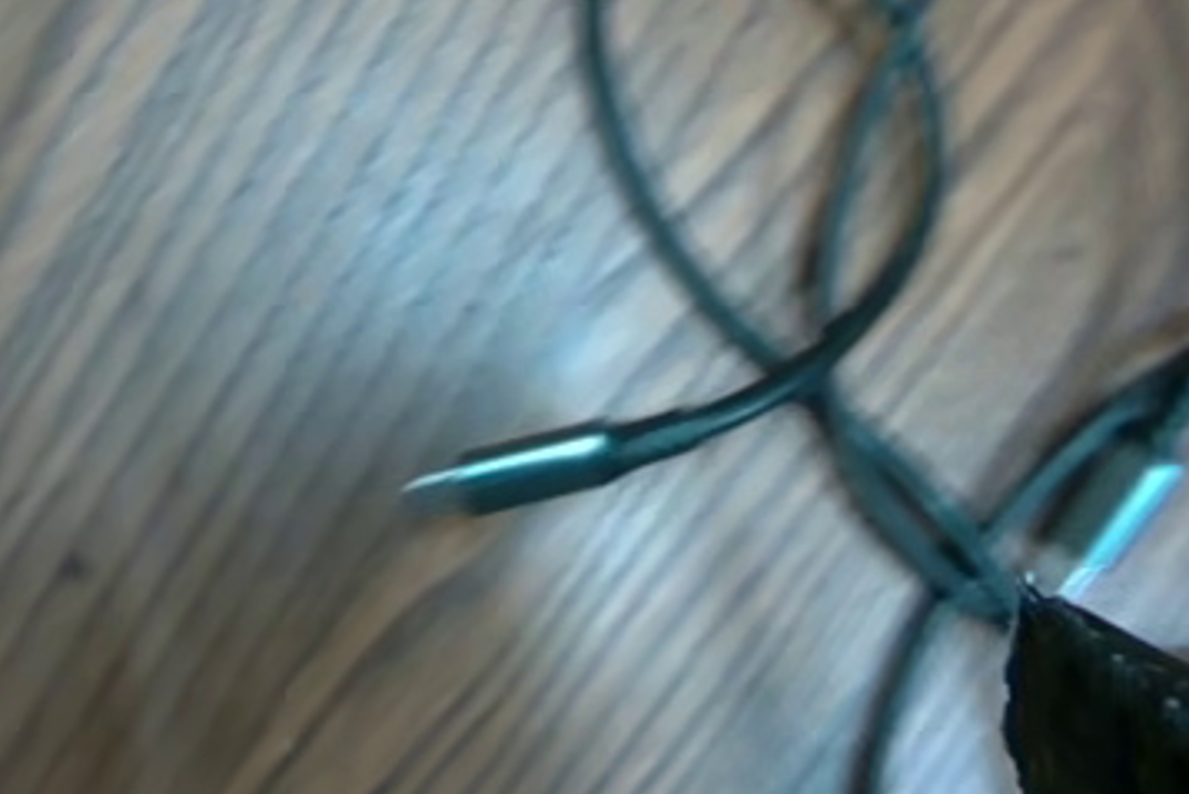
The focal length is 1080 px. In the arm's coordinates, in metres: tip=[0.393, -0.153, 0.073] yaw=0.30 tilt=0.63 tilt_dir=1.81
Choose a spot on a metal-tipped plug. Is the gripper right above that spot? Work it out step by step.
Metal-tipped plug: at (539, 466)
Going straight down, the gripper lands at: (471, 560)
Offset right in the image ≈ 0.010 m
Offset up in the image ≈ 0.015 m
Image right, in the arm's axes = (cos(yaw), sin(yaw)) = (cos(0.30), sin(0.30)) = (0.955, 0.296)
Image up, in the arm's axes = (-sin(yaw), cos(yaw)) = (-0.296, 0.955)
Move = offset right * image right + offset up * image up = 0.010 * (0.955, 0.296) + 0.015 * (-0.296, 0.955) = (0.005, 0.017) m
Target = tip + move = (0.393, -0.153) + (0.005, 0.017) = (0.398, -0.136) m
Length of the move = sqrt(0.005^2 + 0.017^2) = 0.018 m
Lined up (within 0.02 m)? 0.018 < 0.02, so yes
